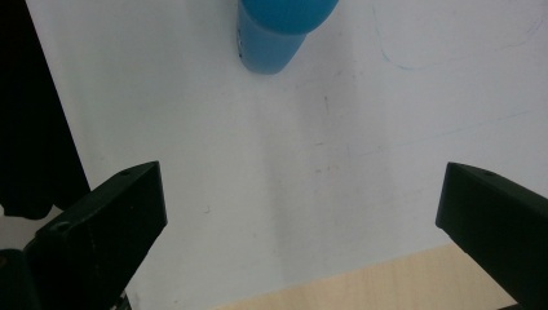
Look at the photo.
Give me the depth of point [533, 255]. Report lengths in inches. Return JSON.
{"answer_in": 2.6}

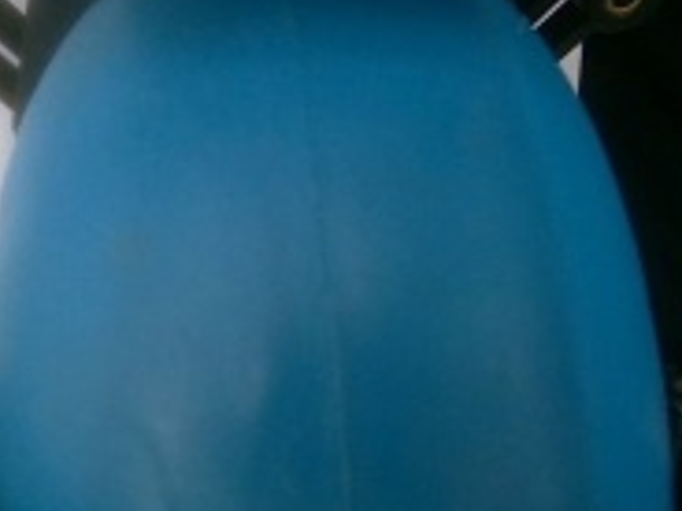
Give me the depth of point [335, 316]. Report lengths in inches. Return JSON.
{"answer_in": 2.6}

